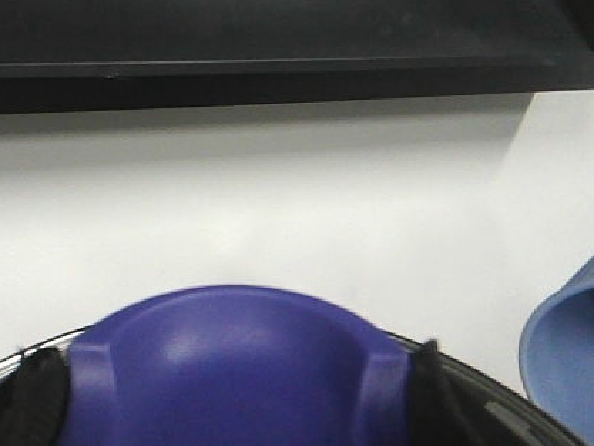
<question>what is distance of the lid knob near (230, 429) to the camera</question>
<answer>approximately 114 mm</answer>
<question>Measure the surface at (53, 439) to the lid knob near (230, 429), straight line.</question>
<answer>approximately 28 mm</answer>
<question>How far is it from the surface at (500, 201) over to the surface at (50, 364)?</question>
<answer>approximately 462 mm</answer>
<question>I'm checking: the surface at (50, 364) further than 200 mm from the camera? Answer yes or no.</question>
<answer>no</answer>
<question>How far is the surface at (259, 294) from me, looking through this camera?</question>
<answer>approximately 129 mm</answer>
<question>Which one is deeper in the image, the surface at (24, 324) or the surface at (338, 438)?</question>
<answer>the surface at (24, 324)</answer>
